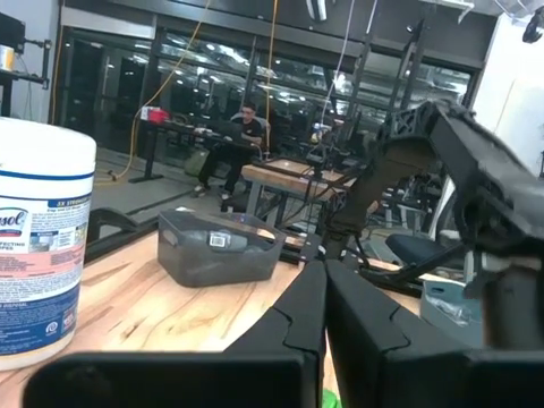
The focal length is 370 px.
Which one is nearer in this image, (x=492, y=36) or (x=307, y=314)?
(x=307, y=314)

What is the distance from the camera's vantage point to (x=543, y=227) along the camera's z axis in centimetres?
22.9

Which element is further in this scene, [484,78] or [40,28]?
[40,28]

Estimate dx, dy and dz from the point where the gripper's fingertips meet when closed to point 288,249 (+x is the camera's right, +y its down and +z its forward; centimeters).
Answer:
(2.0, 7.9, 68.3)

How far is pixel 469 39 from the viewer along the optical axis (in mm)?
3713

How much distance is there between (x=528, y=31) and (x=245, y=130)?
9.456 feet

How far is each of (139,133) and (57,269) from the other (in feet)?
13.008

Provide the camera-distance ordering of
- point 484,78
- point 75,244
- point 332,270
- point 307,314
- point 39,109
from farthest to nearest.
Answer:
point 39,109 → point 484,78 → point 75,244 → point 332,270 → point 307,314

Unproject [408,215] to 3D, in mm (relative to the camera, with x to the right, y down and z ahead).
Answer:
(987, 86, 2592)

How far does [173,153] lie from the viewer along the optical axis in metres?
3.982

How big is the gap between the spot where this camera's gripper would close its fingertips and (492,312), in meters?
0.178

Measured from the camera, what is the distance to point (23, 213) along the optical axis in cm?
31.1

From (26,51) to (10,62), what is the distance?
0.234 m

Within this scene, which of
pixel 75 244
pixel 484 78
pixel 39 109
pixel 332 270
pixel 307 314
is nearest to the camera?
pixel 307 314

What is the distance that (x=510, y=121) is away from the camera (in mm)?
3421

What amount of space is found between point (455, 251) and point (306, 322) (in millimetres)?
739

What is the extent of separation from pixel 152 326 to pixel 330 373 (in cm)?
22.2

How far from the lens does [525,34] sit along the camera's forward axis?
132.37 inches

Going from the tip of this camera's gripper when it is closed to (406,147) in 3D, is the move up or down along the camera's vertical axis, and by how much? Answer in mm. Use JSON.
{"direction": "up", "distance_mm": 92}

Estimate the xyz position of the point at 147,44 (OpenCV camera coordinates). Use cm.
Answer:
(-135.4, -174.5, 410.2)

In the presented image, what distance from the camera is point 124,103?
411.7cm

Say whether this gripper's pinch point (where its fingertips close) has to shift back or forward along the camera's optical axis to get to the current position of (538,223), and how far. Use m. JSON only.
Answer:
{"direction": "forward", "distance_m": 0.124}

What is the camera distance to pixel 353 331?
0.072 meters

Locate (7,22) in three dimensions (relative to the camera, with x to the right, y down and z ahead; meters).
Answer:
(-2.430, -1.675, 3.512)

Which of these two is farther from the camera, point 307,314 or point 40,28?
point 40,28

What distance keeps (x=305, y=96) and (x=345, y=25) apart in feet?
2.776

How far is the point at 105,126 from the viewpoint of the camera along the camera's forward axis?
4.125 m
